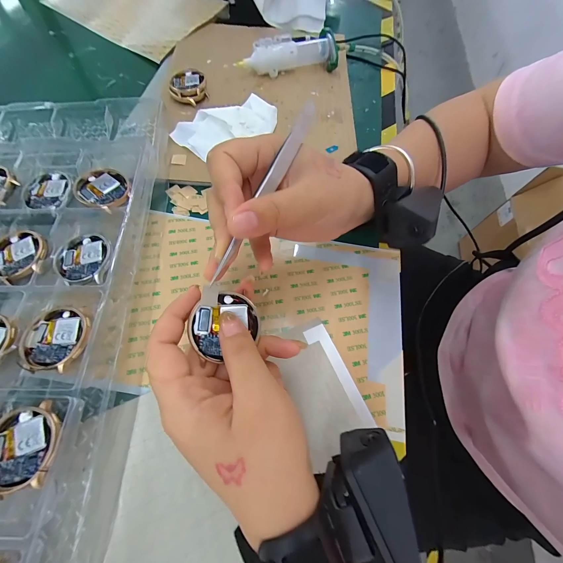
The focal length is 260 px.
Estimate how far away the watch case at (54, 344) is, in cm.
18.9
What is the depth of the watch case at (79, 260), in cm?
21.7
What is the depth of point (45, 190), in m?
0.241
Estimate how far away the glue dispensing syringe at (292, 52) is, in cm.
36.5
